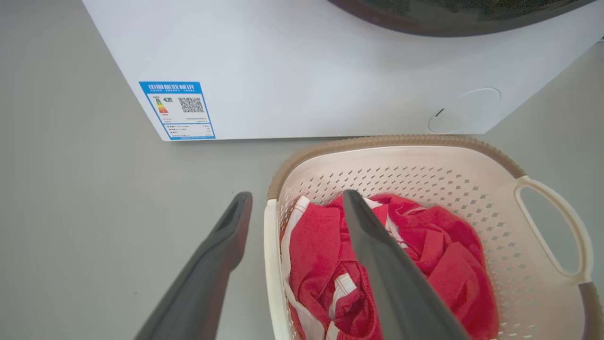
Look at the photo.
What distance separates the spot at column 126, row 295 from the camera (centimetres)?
27.1 cm or so.
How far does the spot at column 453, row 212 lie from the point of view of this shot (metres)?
I'd say 0.307 m.
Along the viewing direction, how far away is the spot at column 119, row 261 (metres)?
Approximately 0.288 m.
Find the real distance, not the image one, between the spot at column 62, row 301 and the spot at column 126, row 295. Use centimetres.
Roughly 7.0 cm.
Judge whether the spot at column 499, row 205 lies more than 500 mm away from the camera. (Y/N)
N.
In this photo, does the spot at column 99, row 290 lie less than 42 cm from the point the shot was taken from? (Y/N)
Y.
